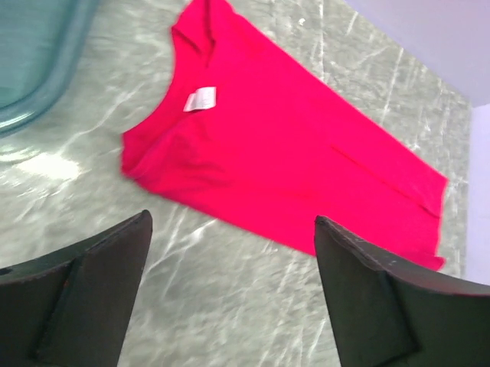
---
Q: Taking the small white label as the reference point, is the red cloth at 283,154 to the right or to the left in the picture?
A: Right.
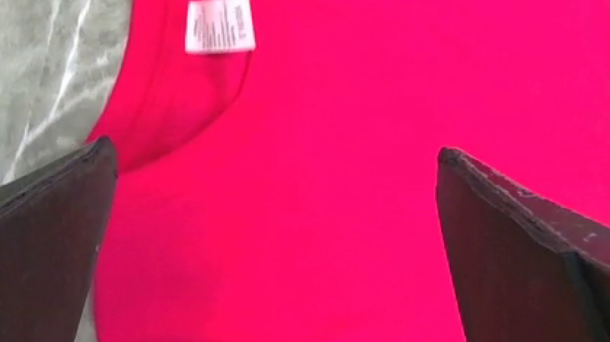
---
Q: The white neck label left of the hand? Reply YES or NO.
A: YES.
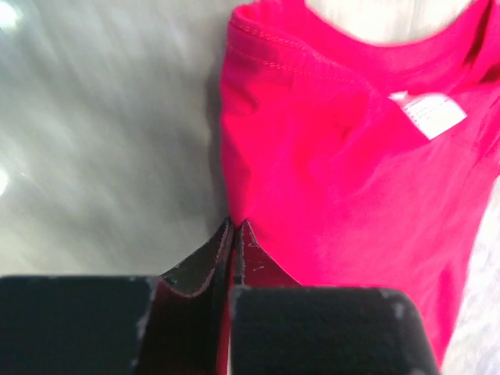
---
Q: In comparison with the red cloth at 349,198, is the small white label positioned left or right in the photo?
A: Right.
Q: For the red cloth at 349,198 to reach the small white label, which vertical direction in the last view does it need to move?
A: Up.
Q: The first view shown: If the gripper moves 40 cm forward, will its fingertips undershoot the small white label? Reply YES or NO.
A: NO.
